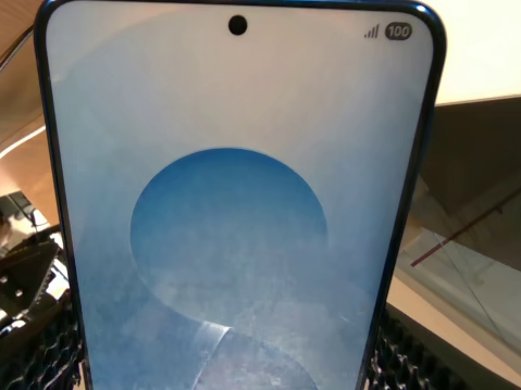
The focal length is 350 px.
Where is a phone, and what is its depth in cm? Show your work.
Location: (239, 108)
Edge pixels: (58, 194), (410, 194)
Size in the image = 410 - 58 = 352 px
Actual size ≈ 7.6 cm
Distance = focal length · actual size / size in the image = 350 · 7.6 / 352 = 7.6 cm
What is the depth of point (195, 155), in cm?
7.4
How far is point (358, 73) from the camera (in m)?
0.067
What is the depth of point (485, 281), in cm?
206.4
